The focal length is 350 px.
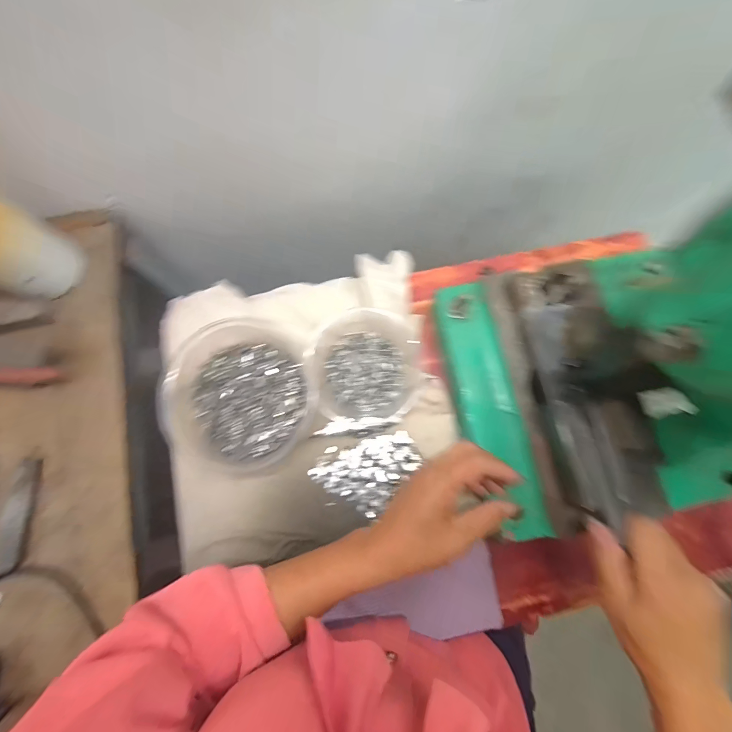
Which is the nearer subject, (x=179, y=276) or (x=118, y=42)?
(x=118, y=42)

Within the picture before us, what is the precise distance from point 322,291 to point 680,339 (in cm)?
34.4

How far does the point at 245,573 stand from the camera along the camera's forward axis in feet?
0.960

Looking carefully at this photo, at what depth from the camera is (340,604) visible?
353 millimetres

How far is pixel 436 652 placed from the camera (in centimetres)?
32.9

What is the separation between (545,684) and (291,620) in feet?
3.672

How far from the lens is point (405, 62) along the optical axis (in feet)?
1.498

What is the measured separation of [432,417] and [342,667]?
0.229 meters

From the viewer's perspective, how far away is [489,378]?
35.2 centimetres

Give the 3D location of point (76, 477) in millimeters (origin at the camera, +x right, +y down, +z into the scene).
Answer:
(-288, 111, 348)

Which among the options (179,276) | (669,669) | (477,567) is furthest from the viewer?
(179,276)

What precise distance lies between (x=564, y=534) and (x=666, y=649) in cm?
9.1

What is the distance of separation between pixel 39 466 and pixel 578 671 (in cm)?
127.0

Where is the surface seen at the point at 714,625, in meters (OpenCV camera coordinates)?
(0.233, 0.174, 0.234)

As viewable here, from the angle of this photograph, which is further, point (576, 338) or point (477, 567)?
point (477, 567)

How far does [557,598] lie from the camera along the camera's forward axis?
361mm

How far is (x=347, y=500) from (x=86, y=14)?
0.496 m

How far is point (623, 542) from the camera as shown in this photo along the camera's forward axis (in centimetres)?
26.1

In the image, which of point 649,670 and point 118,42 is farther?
point 118,42

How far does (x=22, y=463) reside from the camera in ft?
1.122

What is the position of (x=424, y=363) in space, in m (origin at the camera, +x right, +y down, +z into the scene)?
(0.067, -0.003, 0.404)

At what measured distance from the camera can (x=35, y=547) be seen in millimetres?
332

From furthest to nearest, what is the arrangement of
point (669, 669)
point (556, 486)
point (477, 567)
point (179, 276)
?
point (179, 276), point (477, 567), point (556, 486), point (669, 669)
